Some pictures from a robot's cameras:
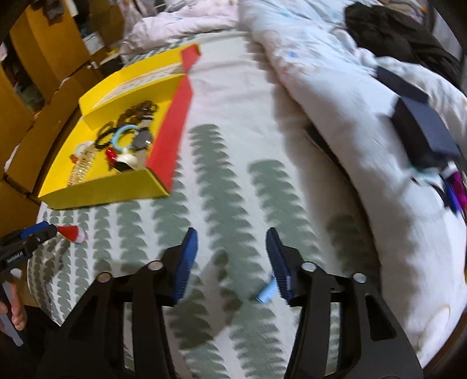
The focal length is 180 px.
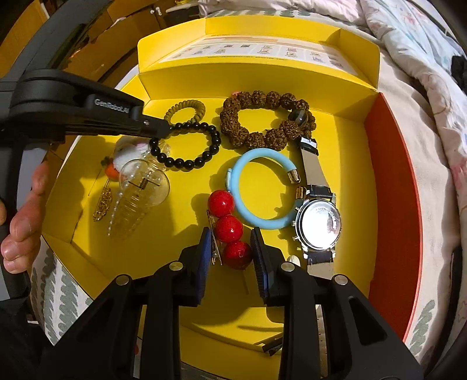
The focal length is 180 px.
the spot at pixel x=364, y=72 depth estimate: 14.8 cm
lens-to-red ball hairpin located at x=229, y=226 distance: 11.0 cm
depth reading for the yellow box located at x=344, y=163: 14.6 cm
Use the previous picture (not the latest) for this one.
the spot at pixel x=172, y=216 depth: 20.2 cm
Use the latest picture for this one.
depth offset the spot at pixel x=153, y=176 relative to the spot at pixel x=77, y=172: -2.7 cm
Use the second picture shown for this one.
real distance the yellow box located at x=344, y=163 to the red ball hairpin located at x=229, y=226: 12.4 cm
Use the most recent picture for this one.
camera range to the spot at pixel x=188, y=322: 10.4 cm
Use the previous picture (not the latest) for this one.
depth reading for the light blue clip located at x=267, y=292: 14.0 cm
